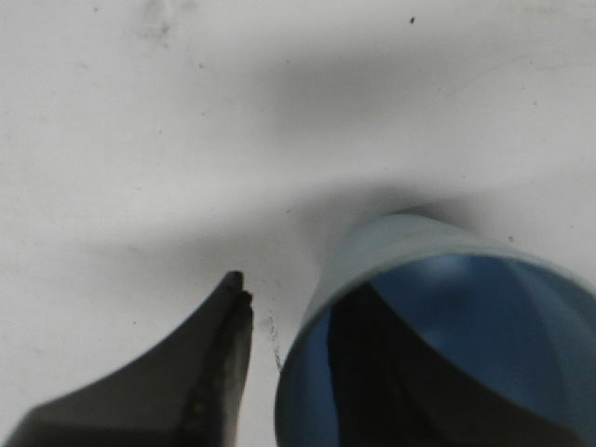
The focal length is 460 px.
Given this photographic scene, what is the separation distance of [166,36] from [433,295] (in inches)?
5.40

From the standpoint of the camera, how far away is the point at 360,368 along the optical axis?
0.096 meters

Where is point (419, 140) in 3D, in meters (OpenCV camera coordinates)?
(0.043, -0.022, 0.164)

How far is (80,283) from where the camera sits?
180mm

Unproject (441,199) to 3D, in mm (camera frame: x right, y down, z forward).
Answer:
(52, -1, 167)

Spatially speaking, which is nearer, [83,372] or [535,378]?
[535,378]

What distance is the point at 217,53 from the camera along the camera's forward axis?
0.164 meters

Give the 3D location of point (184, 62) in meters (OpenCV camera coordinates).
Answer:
(-0.041, -0.050, 0.165)

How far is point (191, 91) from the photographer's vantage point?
0.166 m

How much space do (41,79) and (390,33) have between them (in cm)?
12.7

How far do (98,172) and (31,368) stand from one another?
0.284 ft

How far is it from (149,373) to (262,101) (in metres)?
0.112

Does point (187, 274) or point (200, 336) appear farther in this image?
point (187, 274)

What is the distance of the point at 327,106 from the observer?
0.164 m

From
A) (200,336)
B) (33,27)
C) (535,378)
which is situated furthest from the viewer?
(33,27)

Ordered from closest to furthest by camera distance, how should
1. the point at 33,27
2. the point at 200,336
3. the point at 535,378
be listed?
the point at 200,336 → the point at 535,378 → the point at 33,27

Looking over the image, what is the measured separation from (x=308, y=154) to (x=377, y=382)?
0.319 feet

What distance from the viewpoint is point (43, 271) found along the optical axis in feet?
0.591

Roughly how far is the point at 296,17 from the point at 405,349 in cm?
12.0

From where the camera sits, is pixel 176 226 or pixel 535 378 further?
pixel 176 226

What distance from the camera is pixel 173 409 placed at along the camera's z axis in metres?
0.061

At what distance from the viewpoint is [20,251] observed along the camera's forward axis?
0.589 feet

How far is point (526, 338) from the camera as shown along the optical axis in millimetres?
153
